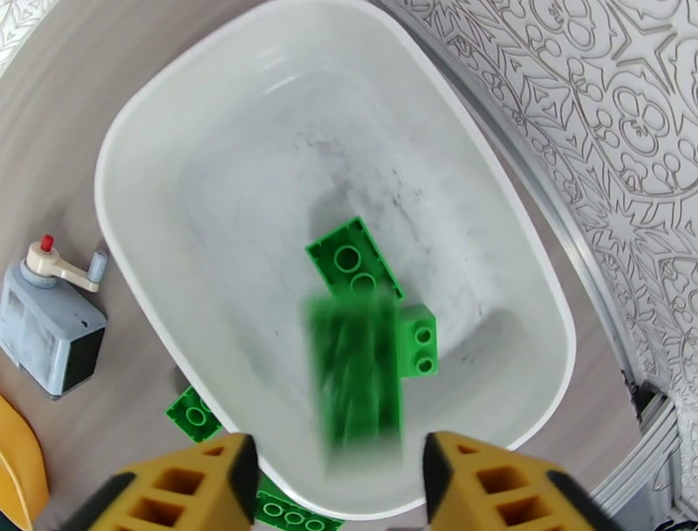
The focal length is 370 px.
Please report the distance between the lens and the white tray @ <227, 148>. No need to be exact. 195 millimeters
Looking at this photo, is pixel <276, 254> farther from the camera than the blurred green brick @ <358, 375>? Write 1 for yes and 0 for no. 1
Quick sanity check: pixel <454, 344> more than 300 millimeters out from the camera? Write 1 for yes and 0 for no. 0
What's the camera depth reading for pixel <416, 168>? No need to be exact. 196 millimeters
